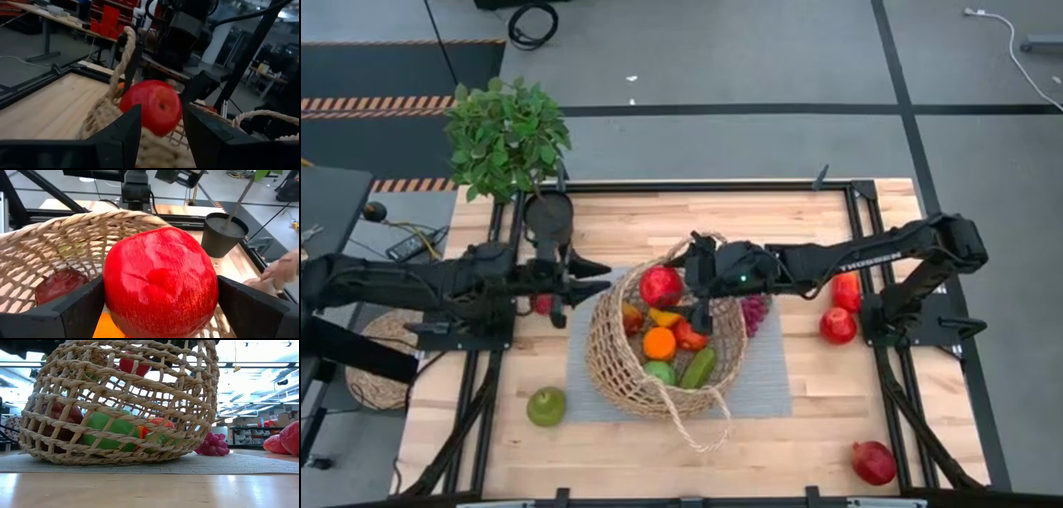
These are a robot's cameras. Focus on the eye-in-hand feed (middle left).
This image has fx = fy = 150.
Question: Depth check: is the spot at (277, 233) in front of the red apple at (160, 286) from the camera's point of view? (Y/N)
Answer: N

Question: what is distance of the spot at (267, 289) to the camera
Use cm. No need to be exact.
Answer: The depth is 8 cm.

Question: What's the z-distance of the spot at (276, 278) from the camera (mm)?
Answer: I'd estimate 78 mm.

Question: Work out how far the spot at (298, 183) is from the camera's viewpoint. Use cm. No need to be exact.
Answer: Depth: 268 cm.

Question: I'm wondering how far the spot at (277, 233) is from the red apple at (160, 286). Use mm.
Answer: That's roughly 2811 mm.

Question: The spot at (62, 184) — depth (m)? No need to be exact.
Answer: Maybe 2.57 m.

